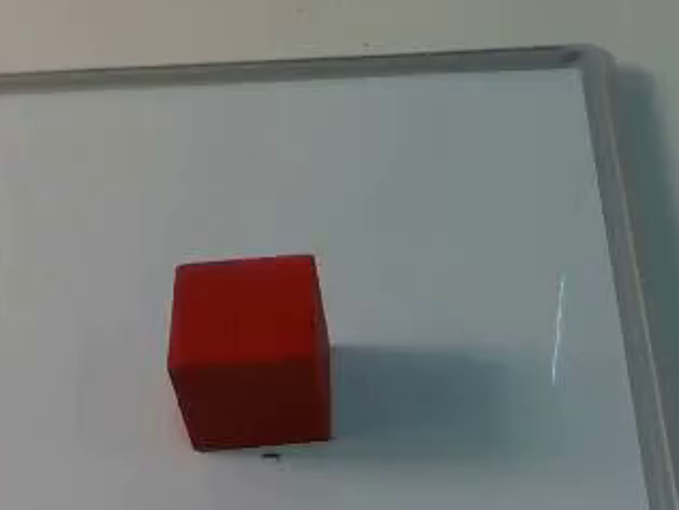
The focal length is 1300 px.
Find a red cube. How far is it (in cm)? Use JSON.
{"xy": [247, 335], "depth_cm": 44.5}
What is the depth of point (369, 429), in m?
0.488
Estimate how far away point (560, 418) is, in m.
0.489
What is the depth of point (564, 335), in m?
0.517
